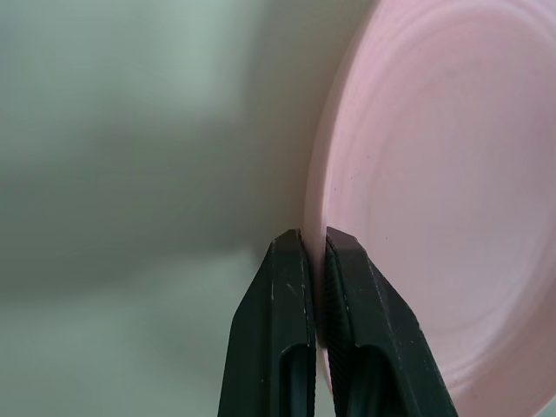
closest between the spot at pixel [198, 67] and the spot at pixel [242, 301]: the spot at pixel [242, 301]
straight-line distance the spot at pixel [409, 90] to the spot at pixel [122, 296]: 11.4 cm
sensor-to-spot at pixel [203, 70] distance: 9.2 cm
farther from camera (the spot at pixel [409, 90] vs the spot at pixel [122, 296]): the spot at pixel [409, 90]
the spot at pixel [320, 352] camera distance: 8.4 cm
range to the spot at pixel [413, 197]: 12.5 cm
